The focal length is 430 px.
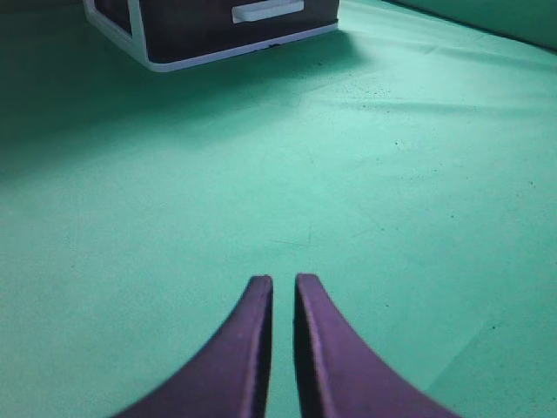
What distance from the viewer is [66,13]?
0.677 metres

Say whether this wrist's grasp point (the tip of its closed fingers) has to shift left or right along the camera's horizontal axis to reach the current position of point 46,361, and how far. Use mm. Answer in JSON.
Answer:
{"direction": "left", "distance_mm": 137}

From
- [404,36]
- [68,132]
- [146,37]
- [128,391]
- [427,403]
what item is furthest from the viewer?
[404,36]

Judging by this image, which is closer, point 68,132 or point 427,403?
point 427,403

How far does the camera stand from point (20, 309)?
0.905 feet

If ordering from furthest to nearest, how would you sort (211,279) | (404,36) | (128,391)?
(404,36)
(211,279)
(128,391)

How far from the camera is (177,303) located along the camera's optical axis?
288mm

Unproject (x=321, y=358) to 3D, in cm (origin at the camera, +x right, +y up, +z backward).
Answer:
(0.8, -2.9, -7.8)

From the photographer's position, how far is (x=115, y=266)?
0.309 meters

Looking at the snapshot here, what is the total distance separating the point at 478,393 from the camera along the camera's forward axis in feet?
0.844

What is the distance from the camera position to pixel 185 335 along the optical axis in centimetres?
27.1

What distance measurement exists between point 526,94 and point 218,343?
0.624 m

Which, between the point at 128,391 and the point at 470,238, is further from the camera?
the point at 470,238

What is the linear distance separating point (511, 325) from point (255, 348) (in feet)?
0.910

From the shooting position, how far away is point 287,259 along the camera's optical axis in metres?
0.326

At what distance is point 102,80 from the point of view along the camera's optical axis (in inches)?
20.63

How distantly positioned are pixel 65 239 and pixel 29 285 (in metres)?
0.043

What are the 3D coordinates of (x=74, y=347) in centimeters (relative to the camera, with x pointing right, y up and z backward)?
(-12.2, -9.2, -25.9)

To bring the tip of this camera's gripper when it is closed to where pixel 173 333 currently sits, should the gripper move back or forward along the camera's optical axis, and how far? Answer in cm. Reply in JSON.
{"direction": "forward", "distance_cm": 15.1}

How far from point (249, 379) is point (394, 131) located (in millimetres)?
445

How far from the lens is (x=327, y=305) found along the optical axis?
9.8 cm

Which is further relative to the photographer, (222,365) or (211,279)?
(211,279)

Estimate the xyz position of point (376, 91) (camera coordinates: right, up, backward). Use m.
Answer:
(0.127, 0.135, -0.559)

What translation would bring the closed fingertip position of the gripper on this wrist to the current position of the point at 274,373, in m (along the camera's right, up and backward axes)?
(-0.005, -0.074, -0.136)

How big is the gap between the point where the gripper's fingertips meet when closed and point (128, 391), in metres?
0.169

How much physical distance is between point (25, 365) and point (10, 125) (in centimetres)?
27.8

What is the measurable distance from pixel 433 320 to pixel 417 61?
0.460 m
